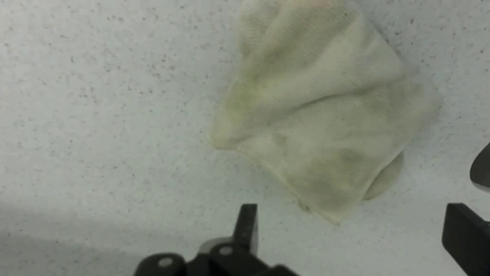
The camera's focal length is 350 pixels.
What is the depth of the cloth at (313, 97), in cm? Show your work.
Real span ~ 13.1 cm
Endpoints: (268, 168), (365, 18)
Span in the image = sqrt((365 - 268)**2 + (168 - 18)**2) = 179 px
Depth = focal length * real span / span in the image = 350 * 13.1 / 179 = 25.6 cm
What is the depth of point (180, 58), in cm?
22.4
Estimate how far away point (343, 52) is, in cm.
21.9
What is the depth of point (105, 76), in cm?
22.9
